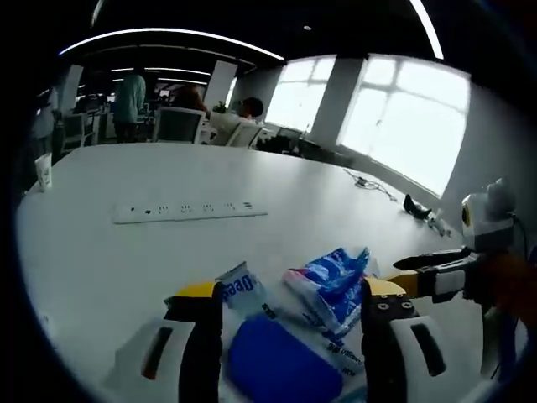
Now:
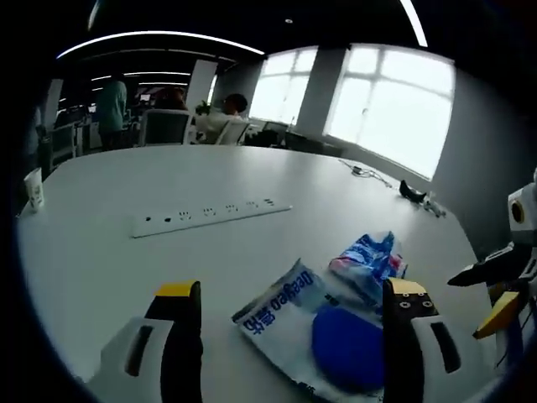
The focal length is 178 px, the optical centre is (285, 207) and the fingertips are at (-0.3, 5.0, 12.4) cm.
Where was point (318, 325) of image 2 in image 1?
[241, 334]
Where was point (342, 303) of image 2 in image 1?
[280, 317]
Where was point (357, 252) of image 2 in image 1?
[322, 266]
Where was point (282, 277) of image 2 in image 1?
[219, 276]
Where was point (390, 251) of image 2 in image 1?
[363, 269]
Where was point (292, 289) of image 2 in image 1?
[226, 290]
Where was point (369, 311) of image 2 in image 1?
[314, 330]
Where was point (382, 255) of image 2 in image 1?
[349, 273]
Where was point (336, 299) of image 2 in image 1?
[274, 311]
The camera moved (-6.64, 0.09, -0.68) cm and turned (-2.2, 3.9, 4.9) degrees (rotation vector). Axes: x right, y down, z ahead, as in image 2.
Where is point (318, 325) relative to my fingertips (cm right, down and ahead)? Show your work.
Same point in image 1: (241, 334)
Lens distortion: too large to triangulate
Depth by eye: about 13.2 cm
Right of the camera: about 2.9 cm
Down from the camera: about 10.6 cm
From the fingertips = (right, down, depth) - fingertips = (2.9, 10.6, 13.2) - (-0.3, 5.0, 12.4) = (3.2, 5.6, 0.8) cm
Would the fingertips close on that exact spot? no
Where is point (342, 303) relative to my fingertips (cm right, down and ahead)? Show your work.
Same point in image 1: (280, 317)
Lens distortion: too large to triangulate
Depth by eye: about 16.1 cm
Right of the camera: about 6.0 cm
Down from the camera: about 10.1 cm
From the fingertips = (right, down, depth) - fingertips = (6.0, 10.1, 16.1) - (-0.3, 5.0, 12.4) = (6.3, 5.1, 3.7) cm
Would the fingertips close on that exact spot? no
